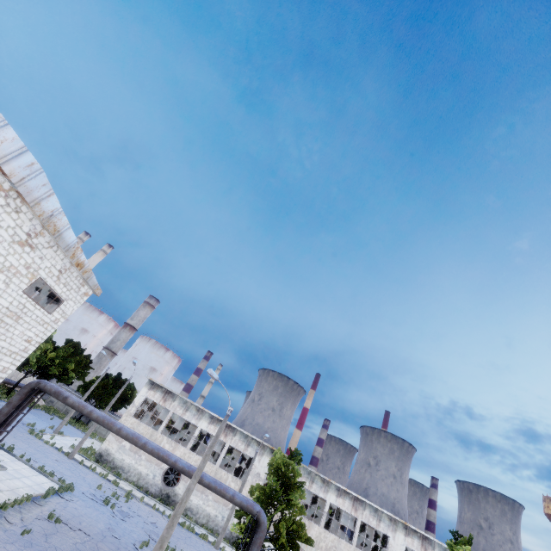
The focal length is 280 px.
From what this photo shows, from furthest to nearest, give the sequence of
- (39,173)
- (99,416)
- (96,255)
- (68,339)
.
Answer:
(96,255), (68,339), (99,416), (39,173)

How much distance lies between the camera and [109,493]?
962 inches

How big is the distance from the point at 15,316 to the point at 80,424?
4245 centimetres

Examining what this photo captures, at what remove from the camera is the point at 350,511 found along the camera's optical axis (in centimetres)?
3316

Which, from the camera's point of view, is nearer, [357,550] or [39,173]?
[39,173]

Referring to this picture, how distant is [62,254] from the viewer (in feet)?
49.0

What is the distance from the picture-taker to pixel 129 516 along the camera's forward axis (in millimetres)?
21938

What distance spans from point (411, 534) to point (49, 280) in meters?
45.8

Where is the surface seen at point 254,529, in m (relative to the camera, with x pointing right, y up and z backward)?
(-1.30, -15.64, -16.94)

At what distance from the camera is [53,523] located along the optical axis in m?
15.4

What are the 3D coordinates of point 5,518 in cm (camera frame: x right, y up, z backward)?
(-1311, -1181, -1338)

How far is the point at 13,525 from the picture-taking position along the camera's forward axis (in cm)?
1335

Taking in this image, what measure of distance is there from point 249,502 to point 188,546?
12306 mm

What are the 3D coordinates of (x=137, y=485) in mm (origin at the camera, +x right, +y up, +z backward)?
(-15407, -23471, -30719)

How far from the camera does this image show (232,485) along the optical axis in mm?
32406

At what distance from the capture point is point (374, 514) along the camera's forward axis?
33.5 metres

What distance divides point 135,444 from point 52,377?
113 feet

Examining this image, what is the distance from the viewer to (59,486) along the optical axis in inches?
757

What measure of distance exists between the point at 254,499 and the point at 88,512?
37.4 ft

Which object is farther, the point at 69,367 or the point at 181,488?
the point at 69,367

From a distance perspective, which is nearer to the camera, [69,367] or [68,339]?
[69,367]

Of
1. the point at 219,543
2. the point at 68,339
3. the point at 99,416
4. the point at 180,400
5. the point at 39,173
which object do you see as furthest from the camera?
the point at 68,339

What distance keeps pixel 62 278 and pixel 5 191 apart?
6016 millimetres
